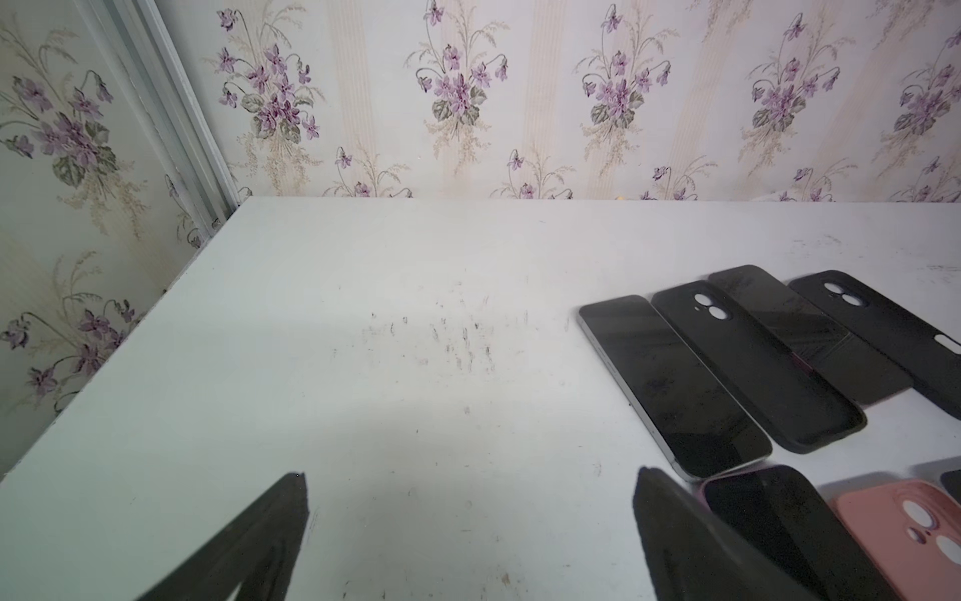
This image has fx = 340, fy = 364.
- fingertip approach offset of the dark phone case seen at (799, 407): 122 mm.
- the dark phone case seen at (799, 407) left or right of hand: Right.
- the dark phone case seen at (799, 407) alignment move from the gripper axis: 236 mm to the right and 90 mm down.
